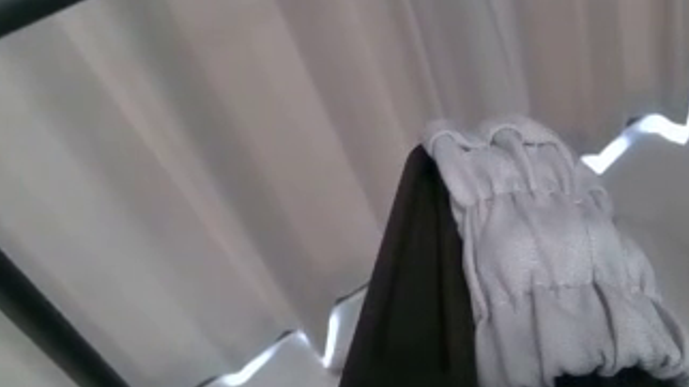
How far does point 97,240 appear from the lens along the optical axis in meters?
1.230

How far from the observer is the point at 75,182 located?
1146mm

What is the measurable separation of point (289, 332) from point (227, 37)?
728 mm

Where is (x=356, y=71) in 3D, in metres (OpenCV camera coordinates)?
(0.025, -0.220, 1.251)

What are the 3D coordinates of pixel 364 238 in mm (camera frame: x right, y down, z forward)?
(49, 97, 1497)

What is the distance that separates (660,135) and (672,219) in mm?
273

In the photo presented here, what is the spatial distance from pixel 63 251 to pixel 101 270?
0.269ft

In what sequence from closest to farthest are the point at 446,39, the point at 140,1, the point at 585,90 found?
the point at 140,1 → the point at 446,39 → the point at 585,90

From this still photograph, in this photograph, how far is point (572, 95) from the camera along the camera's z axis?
151.0 cm

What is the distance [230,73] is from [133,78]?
0.153 m

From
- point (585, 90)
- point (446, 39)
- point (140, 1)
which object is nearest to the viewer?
point (140, 1)

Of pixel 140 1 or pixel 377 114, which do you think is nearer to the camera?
pixel 140 1

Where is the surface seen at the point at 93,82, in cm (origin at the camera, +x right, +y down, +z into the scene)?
(-37.2, -16.7, 106.6)

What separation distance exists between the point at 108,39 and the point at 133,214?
326mm

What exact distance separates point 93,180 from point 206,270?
306 mm

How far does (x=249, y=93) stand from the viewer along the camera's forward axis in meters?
1.188

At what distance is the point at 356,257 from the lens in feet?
5.012

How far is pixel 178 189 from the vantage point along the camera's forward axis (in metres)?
1.232

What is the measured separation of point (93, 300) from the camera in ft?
4.293

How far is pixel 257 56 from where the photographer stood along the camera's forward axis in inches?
45.31

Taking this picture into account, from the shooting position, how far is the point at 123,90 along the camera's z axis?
1.086 metres

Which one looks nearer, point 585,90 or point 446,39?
point 446,39
